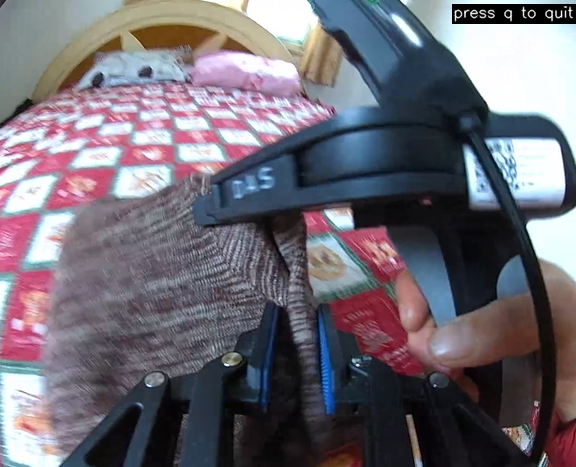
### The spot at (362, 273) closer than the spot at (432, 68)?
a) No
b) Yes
a) No

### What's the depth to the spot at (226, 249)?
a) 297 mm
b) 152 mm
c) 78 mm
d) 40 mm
b) 152 mm

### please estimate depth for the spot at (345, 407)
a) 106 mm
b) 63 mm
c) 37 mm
b) 63 mm

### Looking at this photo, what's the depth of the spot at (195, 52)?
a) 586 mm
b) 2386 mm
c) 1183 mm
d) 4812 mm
c) 1183 mm

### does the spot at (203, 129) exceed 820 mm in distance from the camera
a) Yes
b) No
b) No

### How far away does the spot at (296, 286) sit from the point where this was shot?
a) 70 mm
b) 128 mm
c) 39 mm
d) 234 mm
b) 128 mm

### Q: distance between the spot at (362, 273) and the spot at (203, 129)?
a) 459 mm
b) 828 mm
a) 459 mm

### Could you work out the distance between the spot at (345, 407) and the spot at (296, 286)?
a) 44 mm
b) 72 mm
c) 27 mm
b) 72 mm

